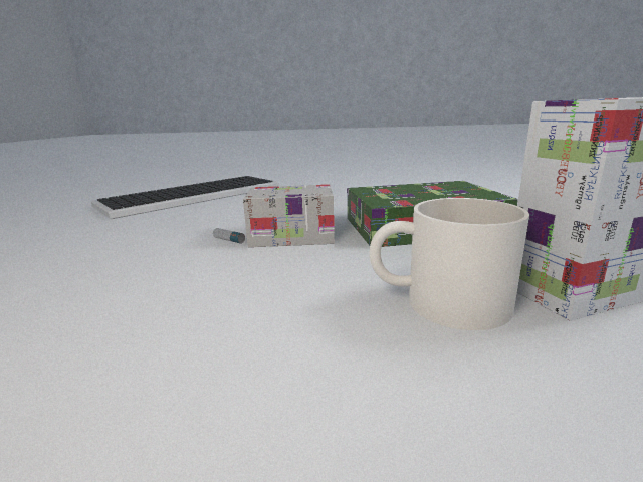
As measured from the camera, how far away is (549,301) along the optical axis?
0.315 meters

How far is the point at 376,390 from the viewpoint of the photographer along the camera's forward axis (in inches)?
9.19

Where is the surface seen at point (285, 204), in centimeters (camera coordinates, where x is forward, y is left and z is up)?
(46.9, 4.5, 4.6)

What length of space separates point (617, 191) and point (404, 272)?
19.3cm

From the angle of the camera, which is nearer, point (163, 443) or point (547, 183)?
point (163, 443)

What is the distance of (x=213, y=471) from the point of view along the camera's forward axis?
0.184m

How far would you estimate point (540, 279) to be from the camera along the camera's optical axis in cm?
32.1

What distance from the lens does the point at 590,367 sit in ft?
0.812

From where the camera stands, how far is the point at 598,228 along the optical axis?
0.904ft

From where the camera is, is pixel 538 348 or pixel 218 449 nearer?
pixel 218 449

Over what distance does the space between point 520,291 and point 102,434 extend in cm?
34.0

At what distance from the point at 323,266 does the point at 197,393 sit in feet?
0.696

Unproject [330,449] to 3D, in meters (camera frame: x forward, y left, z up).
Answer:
(0.194, -0.004, -0.109)

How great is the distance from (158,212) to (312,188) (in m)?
0.332

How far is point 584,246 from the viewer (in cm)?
27.9

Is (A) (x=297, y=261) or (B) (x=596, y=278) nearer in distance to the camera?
(B) (x=596, y=278)

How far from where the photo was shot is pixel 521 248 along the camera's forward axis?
11.13 inches
